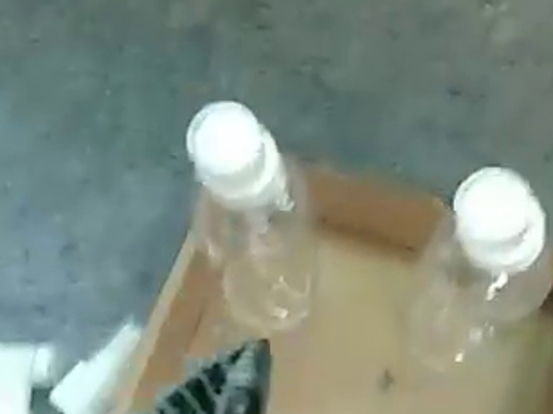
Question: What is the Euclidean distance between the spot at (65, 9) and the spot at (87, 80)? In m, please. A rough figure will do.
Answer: 0.04

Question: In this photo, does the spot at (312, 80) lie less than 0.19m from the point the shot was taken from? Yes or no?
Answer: no

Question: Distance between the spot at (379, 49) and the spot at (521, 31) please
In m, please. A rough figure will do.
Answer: 0.07

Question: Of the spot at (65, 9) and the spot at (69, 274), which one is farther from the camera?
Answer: spot at (65, 9)

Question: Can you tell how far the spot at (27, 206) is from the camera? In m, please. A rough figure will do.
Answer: 0.35

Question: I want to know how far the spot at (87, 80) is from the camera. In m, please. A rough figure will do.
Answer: 0.38

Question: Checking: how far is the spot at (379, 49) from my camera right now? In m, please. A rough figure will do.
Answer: 0.38

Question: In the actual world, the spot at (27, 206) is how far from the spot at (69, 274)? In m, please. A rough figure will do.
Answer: 0.04

